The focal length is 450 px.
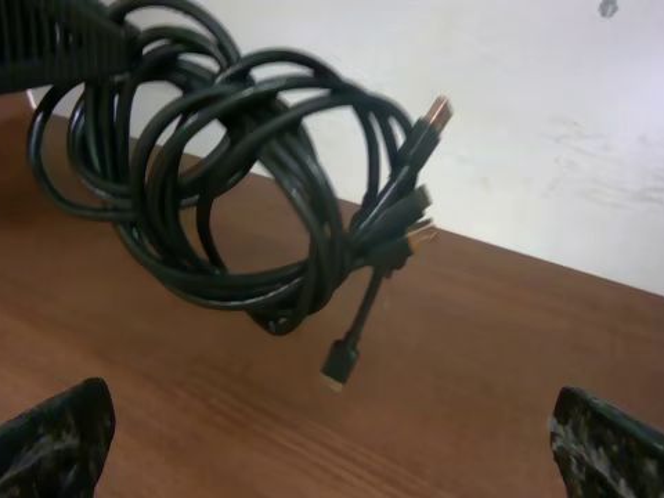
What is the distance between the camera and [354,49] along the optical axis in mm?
613

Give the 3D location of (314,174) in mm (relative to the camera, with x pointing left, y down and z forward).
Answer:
(6, -27, 162)

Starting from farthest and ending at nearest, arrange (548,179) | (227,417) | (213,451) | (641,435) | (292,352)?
(548,179) > (292,352) > (227,417) > (213,451) > (641,435)

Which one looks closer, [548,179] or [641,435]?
[641,435]

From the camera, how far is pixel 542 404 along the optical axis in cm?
46.6

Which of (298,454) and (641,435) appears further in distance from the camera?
(298,454)

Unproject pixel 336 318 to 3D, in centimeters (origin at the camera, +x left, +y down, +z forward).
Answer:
(-0.6, 8.5, 54.8)

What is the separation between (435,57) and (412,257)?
0.271 m

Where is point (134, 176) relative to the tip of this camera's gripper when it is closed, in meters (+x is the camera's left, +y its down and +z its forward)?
(0.076, -0.062, 0.075)

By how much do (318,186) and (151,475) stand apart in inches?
13.85

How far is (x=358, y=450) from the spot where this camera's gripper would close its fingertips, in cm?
36.0

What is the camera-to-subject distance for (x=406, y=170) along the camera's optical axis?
18.0 centimetres

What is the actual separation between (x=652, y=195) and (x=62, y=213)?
0.822m

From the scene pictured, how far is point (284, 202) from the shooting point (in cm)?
74.6

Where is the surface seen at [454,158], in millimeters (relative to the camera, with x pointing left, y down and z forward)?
(-174, -129, 635)

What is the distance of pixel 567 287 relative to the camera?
24.24 inches

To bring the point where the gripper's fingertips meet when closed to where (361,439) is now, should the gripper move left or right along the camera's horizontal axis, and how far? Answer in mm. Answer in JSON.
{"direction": "right", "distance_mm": 27}

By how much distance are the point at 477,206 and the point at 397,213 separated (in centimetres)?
51.3

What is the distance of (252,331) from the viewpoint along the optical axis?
52.6 cm

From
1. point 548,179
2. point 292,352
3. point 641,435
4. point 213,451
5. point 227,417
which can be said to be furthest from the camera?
point 548,179

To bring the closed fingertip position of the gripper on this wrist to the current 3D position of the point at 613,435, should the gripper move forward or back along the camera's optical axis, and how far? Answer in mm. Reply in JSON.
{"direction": "back", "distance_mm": 20}

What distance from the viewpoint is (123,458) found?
1.319 ft

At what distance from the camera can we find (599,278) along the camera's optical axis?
0.632 metres

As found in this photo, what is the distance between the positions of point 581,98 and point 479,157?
141 mm

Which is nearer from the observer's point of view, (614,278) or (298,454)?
(298,454)

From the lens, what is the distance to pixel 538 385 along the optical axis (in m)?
0.485

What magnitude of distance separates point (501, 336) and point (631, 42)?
35.7 cm
